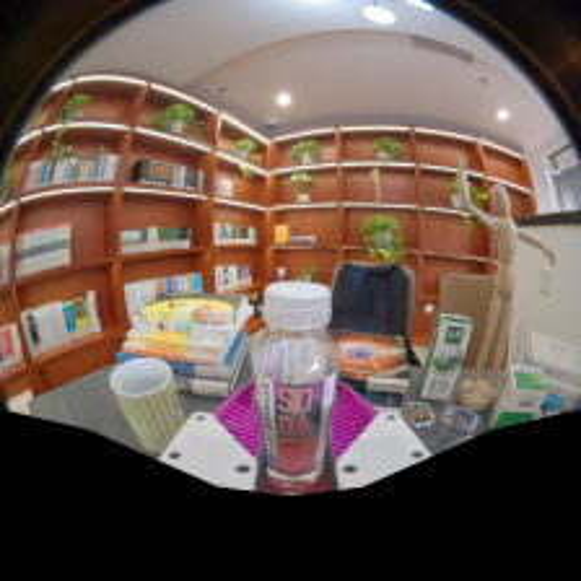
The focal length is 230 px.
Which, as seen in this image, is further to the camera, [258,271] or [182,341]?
[258,271]

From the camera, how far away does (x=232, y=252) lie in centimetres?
226.8

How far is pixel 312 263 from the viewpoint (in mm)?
2460

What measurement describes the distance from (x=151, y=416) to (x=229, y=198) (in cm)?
192.9

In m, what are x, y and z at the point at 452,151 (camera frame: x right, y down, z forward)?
(1.652, -1.415, 1.514)

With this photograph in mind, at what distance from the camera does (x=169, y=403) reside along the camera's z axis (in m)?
0.185

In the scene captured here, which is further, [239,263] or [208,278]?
[239,263]

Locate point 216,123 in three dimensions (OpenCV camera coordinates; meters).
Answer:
(-0.656, -1.445, 1.486)

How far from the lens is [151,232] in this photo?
4.366ft

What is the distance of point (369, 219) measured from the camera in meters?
2.087

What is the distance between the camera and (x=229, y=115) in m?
1.601

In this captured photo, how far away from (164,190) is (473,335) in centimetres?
189.3

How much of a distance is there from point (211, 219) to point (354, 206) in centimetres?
131.8

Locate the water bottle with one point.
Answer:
(296,364)

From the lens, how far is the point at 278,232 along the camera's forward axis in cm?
241.1

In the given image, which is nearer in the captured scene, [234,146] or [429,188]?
[429,188]

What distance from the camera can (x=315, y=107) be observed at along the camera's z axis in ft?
5.583

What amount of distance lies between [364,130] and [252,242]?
172.9 centimetres
